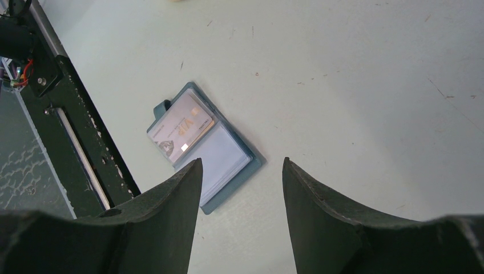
The pale grey credit card lies ahead of the gripper tips, along the gripper axis, by 14.8 centimeters.
The lateral correction needed for the pale grey credit card is to the left.
